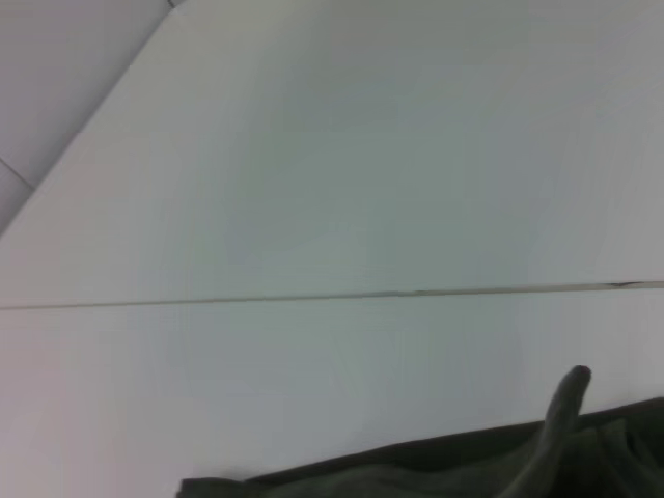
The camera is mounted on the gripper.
Prompt: Which is the closer of the two, the point at <307, 233> or the point at <134, 49>?
Response: the point at <307, 233>

Prompt: Is the point at <341, 65> nearer the camera than the point at <323, 403> is?
Response: no

Prompt: From this vantage point, how far off is the point at <304, 347> in mm?
Response: 406 mm

Prompt: I'd like to know the distance between the point at <307, 233> and the point at <451, 157>. I need it in mm.
Response: 122 mm

Prompt: what is distance of the point at <451, 157> to the camera
I need it in mm.
Response: 455 mm

Prompt: how far apart the point at <304, 347> and the point at <88, 356>
I need it in mm.
Response: 218 mm

Prompt: Work out how far the point at <88, 356> is from the camera's viewpoint. I need it in mm.
Response: 521 mm

